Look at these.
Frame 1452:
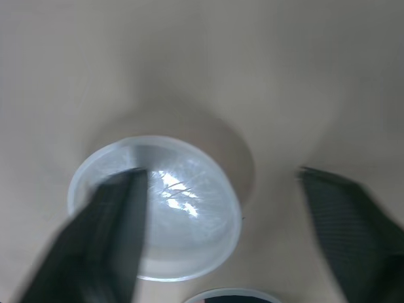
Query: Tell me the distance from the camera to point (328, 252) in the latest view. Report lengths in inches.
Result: 3.2 inches
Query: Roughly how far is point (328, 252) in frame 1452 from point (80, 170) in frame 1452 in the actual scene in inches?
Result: 3.7 inches
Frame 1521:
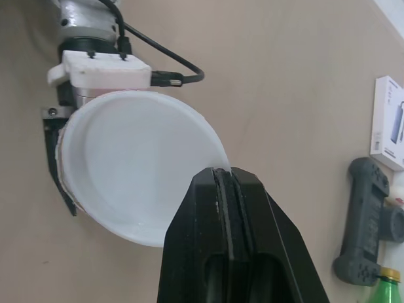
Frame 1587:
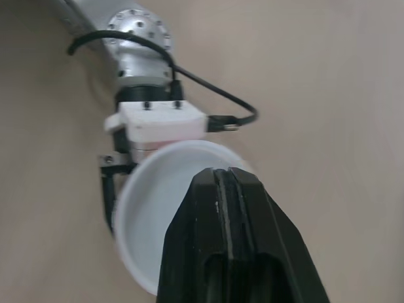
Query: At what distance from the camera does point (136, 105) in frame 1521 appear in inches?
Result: 4.0 inches
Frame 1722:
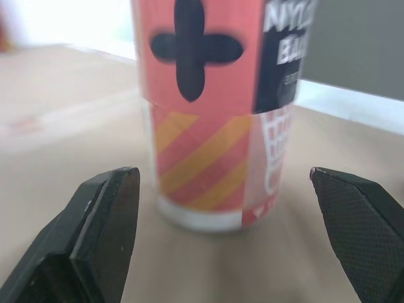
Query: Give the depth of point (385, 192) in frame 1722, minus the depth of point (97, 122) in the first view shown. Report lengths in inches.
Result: -0.9 inches
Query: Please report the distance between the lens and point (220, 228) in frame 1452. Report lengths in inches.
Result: 4.2 inches
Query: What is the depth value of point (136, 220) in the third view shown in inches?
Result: 4.3 inches
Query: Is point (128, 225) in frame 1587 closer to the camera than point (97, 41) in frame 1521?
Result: yes
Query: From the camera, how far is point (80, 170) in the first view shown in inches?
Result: 4.0 inches
